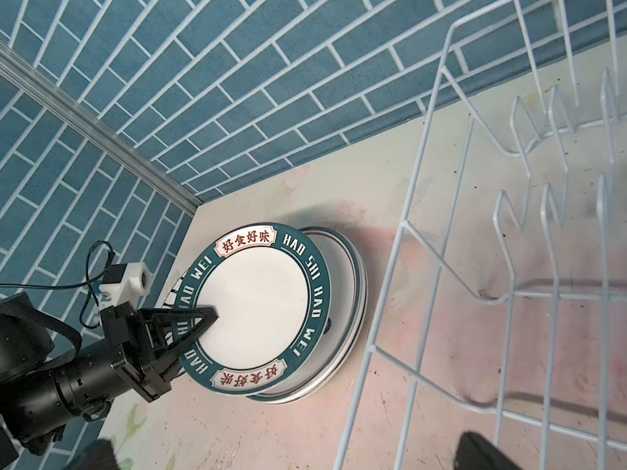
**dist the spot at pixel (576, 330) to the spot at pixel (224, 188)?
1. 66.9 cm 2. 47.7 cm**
1. 66.9 cm

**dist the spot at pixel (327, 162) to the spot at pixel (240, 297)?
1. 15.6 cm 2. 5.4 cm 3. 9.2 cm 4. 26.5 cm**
4. 26.5 cm

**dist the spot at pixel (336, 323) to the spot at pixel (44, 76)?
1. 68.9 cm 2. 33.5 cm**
1. 68.9 cm

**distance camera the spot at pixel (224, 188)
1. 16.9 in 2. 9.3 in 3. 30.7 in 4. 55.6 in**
3. 30.7 in

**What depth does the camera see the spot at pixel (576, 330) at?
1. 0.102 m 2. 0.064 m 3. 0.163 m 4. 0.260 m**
4. 0.260 m

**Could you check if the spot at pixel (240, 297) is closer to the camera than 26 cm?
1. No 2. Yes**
1. No

